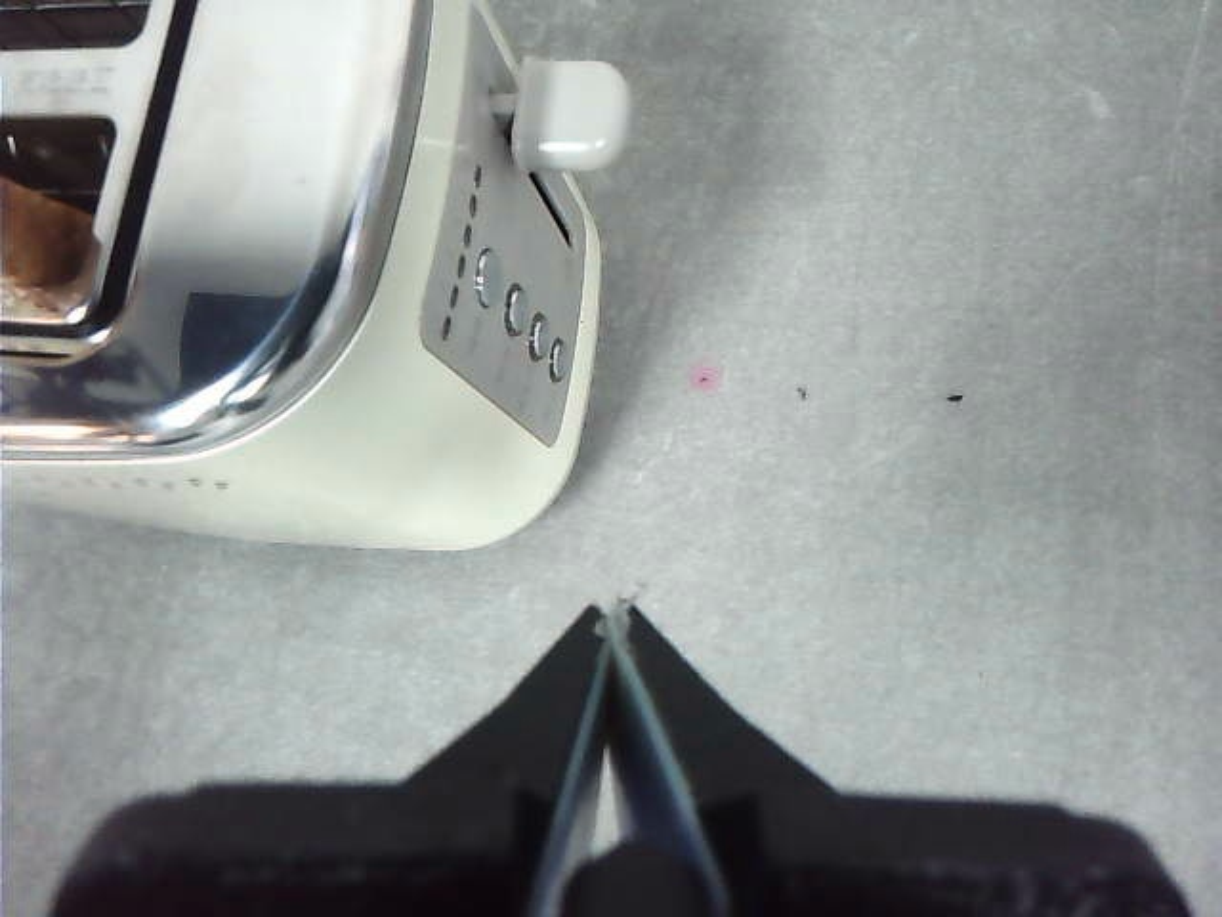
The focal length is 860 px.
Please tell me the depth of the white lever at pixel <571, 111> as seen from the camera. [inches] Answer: 8.4
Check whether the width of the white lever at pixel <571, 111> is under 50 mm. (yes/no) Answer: Yes
